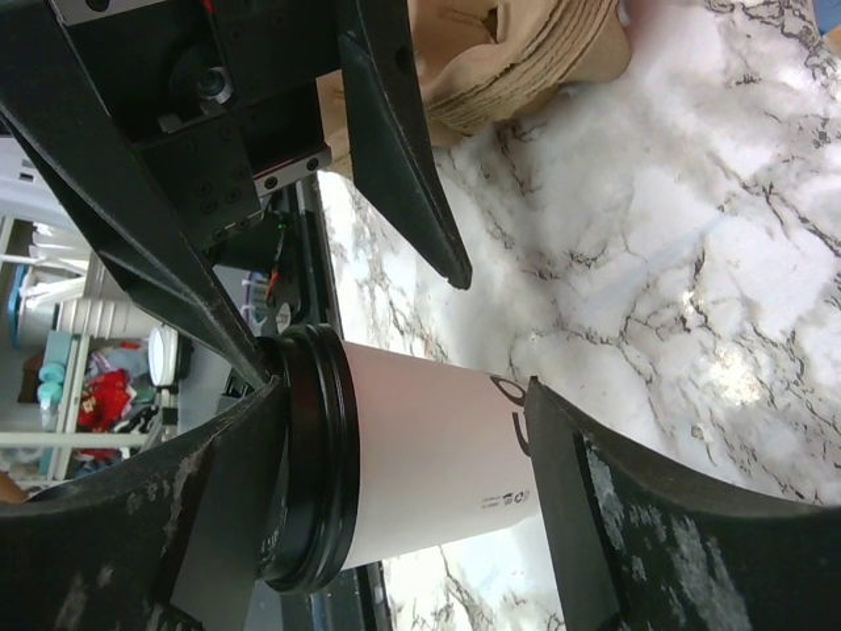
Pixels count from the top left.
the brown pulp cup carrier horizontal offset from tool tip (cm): 3.0 right
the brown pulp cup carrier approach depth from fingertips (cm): 10.3
